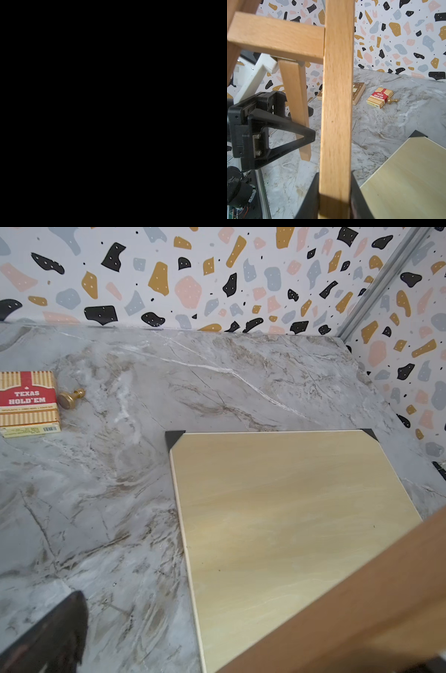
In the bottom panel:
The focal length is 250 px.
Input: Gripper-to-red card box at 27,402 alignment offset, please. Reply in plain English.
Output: Move the gripper 9.9in to the left and 0.0in up.
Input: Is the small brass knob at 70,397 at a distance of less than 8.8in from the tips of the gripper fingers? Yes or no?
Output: No
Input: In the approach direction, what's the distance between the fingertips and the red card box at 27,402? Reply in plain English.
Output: Approximately 10.5in.
